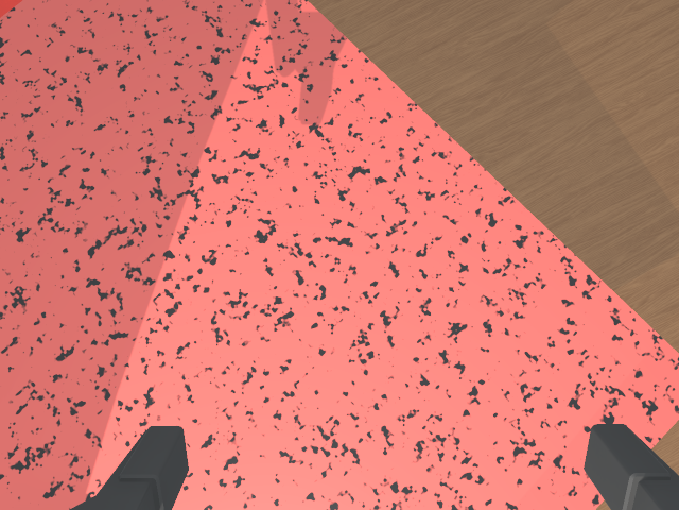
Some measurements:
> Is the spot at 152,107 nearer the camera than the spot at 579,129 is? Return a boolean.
True
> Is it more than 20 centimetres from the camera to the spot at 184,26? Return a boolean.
True
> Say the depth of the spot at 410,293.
21.9 centimetres.
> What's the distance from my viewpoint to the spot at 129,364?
I'd estimate 21.7 centimetres.
